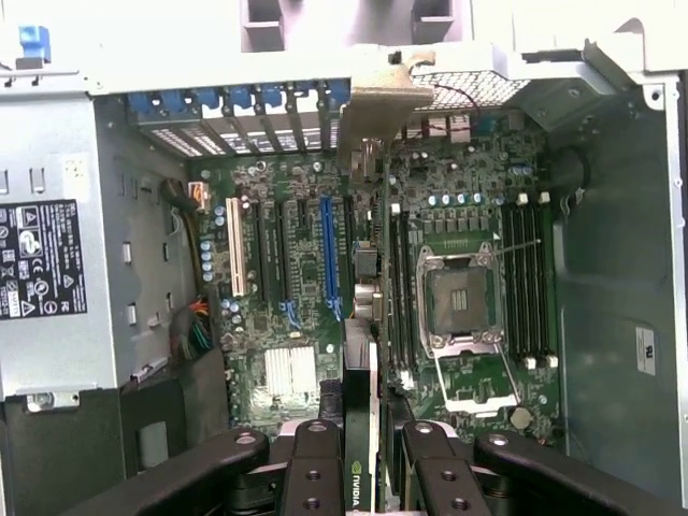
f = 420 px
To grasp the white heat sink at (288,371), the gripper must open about 1.7 inches.
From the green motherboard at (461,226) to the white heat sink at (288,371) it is 8.0 inches.
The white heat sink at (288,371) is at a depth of 15.0 inches.
